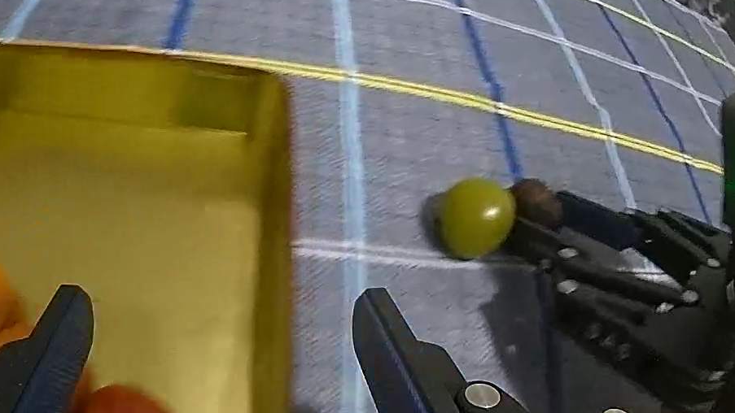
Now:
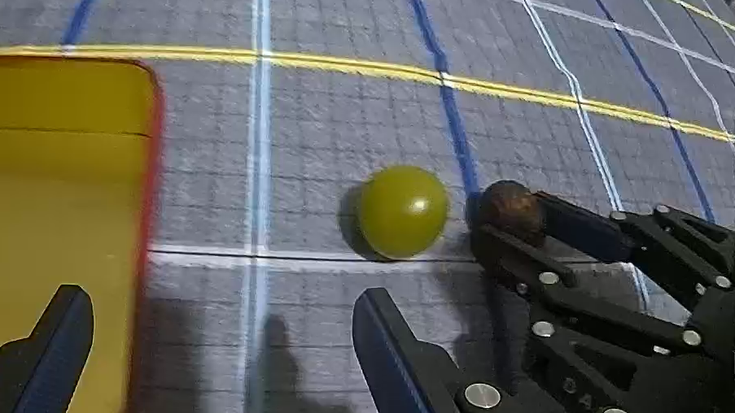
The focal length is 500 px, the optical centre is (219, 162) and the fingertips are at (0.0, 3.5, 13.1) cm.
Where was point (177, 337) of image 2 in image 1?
[296, 319]
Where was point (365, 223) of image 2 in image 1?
[445, 227]
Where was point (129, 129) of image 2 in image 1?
[235, 130]
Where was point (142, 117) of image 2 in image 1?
[252, 120]
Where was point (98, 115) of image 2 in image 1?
[216, 115]
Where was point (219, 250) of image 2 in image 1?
[323, 244]
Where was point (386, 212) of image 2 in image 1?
[464, 217]
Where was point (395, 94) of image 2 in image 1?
[461, 118]
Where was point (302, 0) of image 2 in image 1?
[377, 28]
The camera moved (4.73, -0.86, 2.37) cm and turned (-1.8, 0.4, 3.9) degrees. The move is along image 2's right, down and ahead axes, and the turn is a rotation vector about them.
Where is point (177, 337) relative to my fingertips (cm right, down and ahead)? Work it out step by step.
In image 1: (296, 319)
Lens distortion: small
With the camera's turn undone = (296, 319) rotated by (1.8, -0.4, -3.9) degrees = (302, 296)
Parallax in x = 302 - 177 = 125 px
Pixels from centre = 302 - 219 = 83 px
Depth = (focal length * move right - pixels from centre * move ahead) / parallax = (500 * 4.73 - 83 * 2.37) / 125 = (2365 - 196.71) / 125 = 2168.29 / 125 = 17.3 cm
Right of the camera ~ -1.5 cm
Down from the camera ~ 6.3 cm
From the fingertips = (right, down, depth) - fingertips = (-1.5, 6.3, 17.3) - (0.0, 3.5, 13.1) = (-1.5, 2.8, 4.2) cm
Between the fingers? no
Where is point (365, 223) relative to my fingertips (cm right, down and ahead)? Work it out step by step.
In image 1: (445, 227)
Lens distortion: too large to triangulate
Estimated depth ~ 18.6 cm
Right of the camera ~ 5.6 cm
Down from the camera ~ 2.4 cm
From the fingertips = (right, down, depth) - fingertips = (5.6, 2.4, 18.6) - (0.0, 3.5, 13.1) = (5.6, -1.1, 5.5) cm
Between the fingers? no
